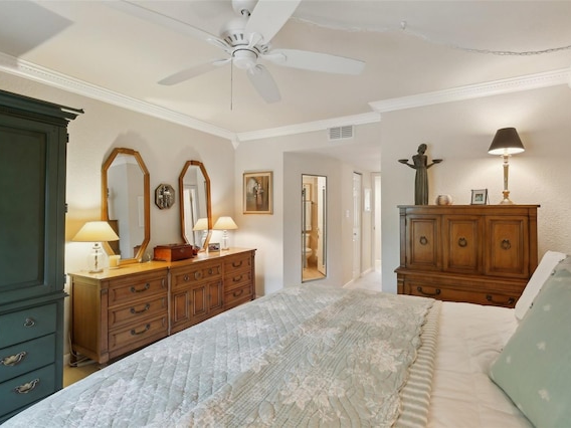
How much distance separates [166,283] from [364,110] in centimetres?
289

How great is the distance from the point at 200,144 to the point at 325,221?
7.25 ft

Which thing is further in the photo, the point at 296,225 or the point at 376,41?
the point at 296,225

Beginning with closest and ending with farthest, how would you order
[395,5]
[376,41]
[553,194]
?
[395,5], [376,41], [553,194]

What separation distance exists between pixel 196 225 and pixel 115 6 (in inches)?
114

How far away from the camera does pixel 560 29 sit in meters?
1.83

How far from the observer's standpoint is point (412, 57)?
219 centimetres

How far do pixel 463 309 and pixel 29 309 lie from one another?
2.58 meters

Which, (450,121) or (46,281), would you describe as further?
(450,121)

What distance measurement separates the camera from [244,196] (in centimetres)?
448

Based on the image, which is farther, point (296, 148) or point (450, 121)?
point (296, 148)

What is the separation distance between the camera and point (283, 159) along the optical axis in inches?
165

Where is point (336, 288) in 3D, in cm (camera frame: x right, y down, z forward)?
(37, 55, 208)

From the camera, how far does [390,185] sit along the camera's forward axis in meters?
3.17

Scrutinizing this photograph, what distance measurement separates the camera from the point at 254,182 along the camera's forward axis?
4.39 m

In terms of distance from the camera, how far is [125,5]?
117cm

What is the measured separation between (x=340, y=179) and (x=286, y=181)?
1.15 meters

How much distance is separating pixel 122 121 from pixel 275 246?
246 cm

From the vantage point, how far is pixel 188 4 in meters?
1.67

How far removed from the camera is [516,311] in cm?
143

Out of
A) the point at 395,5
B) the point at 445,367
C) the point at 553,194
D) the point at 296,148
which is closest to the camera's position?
the point at 445,367

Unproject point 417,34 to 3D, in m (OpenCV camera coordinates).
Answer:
(0.88, -1.20, 1.89)

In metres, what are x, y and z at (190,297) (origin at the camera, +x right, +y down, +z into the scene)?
(-1.02, 0.91, 3.15)
